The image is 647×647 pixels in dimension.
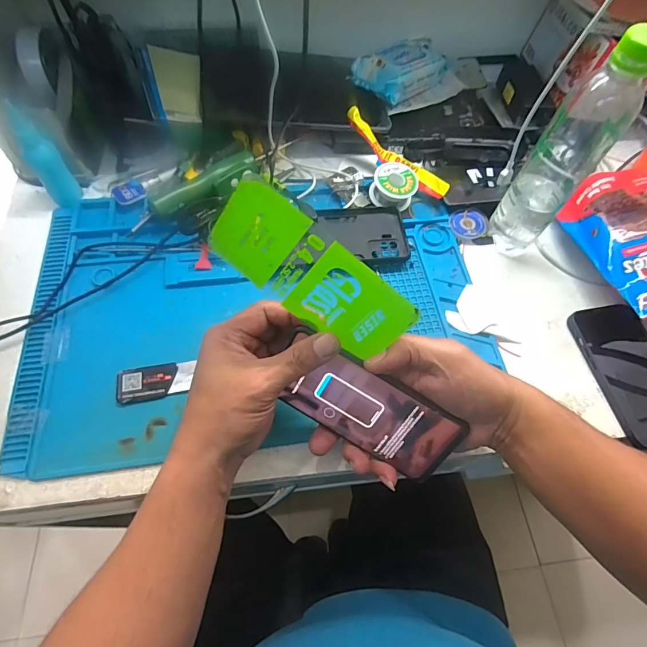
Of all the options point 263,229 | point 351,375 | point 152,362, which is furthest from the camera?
point 152,362

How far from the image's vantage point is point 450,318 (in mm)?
436

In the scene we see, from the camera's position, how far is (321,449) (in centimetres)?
33.1

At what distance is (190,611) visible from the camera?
0.946ft

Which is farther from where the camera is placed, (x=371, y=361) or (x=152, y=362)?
(x=152, y=362)

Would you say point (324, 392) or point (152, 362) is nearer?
point (324, 392)

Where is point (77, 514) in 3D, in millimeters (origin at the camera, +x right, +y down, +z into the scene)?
(-271, 210, 434)

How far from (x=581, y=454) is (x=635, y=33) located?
311 millimetres

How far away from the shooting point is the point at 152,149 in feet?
1.72

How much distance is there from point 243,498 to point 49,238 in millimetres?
367

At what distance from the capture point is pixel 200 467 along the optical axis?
0.28 meters

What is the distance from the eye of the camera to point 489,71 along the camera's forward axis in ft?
2.05

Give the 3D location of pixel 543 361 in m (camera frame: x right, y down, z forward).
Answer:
(0.233, 0.040, 0.418)

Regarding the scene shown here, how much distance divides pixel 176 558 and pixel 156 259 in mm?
305

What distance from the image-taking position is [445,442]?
0.31 meters

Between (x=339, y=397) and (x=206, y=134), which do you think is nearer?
(x=339, y=397)

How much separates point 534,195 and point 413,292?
18.4cm

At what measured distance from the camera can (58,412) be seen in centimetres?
37.0

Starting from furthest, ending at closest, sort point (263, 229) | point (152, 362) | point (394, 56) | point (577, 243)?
point (394, 56) > point (577, 243) > point (152, 362) > point (263, 229)

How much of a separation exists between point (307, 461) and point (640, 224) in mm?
445

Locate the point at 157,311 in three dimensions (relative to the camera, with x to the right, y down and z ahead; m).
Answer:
(-0.178, -0.013, 0.422)

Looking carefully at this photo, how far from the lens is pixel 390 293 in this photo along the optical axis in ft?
0.91

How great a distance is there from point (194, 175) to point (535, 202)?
40.9cm
